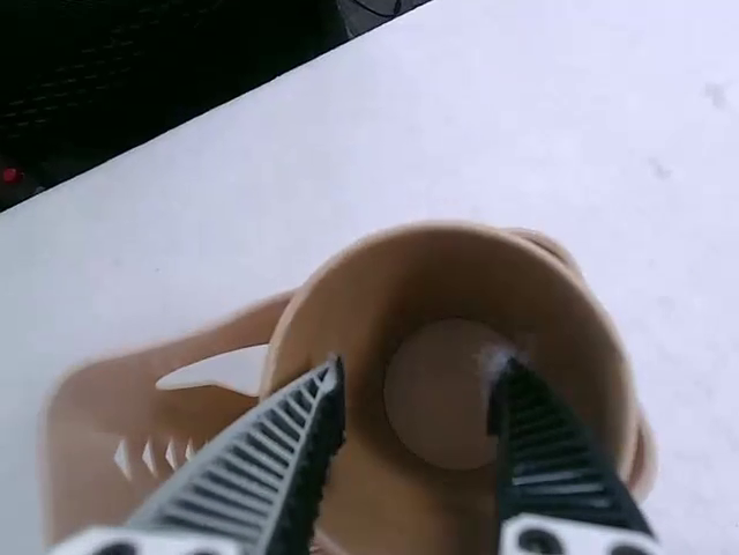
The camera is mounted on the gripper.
Query: Check whether the distance from the camera to pixel (366, 182) exceeds 6 inches.
Result: yes
Query: Let me know the depth of pixel (201, 520).
Result: It's about 3.2 inches away.
Query: How far back from the lens is pixel (594, 282)?
Result: Close to 11.2 inches.
Query: Camera-to-pixel (336, 242) range?
Result: 12.0 inches or so.
Query: Is distance camera to pixel (1, 295) smaller than 20 inches?
Result: yes
Query: How far from the camera would you say pixel (656, 29) is?
Result: It's about 12.8 inches away.
